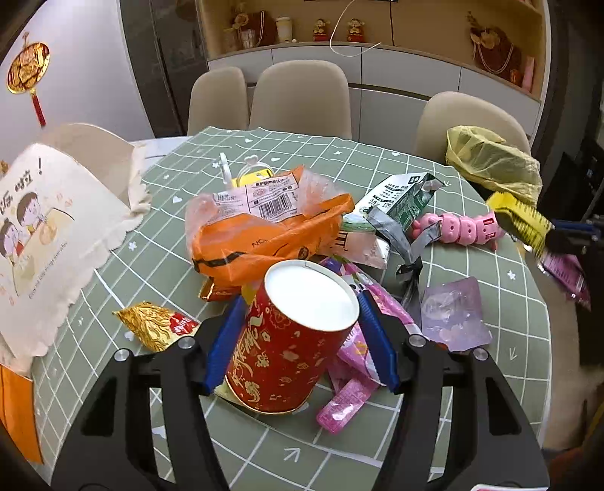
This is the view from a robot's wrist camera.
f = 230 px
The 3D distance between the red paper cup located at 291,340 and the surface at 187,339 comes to 43 mm.
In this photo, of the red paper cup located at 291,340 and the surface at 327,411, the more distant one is the surface at 327,411.
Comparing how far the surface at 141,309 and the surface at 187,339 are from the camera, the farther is the surface at 141,309.
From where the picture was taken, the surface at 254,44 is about 936 mm away.
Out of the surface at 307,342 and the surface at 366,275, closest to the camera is the surface at 307,342.
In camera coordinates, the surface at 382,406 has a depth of 136 mm.
